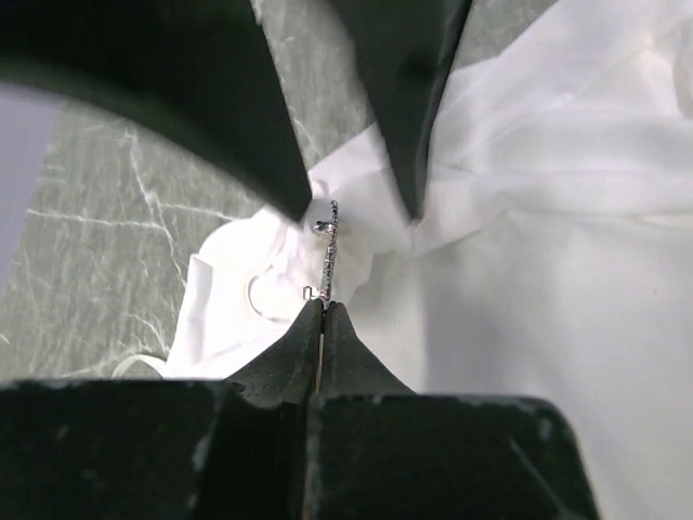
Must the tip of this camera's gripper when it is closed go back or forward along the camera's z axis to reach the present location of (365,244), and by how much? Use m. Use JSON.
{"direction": "forward", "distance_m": 0.076}

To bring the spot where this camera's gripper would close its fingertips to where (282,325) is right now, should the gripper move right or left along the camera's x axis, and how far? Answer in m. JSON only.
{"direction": "left", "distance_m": 0.032}

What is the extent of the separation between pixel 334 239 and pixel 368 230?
8.5 cm

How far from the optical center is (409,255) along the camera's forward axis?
22.1 cm

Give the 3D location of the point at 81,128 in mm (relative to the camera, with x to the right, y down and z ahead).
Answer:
(-328, -167, 523)

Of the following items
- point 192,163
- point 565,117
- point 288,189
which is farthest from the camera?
point 192,163

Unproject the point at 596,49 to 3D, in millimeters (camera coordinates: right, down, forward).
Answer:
(119, -101, 198)

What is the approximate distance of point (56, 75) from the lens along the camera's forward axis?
2.96 inches

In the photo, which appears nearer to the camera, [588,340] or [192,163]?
[588,340]

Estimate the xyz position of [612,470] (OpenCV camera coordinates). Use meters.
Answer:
(0.097, 0.076, 0.153)

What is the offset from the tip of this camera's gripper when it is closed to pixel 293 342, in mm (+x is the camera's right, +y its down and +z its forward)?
(-7, 2, -46)

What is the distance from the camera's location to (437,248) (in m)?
0.214

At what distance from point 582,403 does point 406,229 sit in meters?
0.111

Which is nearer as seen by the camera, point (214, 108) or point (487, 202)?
point (214, 108)

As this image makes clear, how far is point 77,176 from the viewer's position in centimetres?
48.8

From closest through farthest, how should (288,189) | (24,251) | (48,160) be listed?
(288,189) → (24,251) → (48,160)

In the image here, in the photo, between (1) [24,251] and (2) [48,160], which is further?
(2) [48,160]

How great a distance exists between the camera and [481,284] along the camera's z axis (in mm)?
195

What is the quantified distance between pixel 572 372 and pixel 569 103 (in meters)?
0.122

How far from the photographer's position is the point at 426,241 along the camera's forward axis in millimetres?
217

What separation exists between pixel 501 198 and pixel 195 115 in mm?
147

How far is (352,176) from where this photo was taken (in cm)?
24.9

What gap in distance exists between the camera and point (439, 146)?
9.03 inches

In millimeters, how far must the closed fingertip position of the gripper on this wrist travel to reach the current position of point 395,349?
73

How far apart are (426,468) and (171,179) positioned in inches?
15.37

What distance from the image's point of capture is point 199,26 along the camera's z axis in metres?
0.105

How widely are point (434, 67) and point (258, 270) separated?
21.8cm
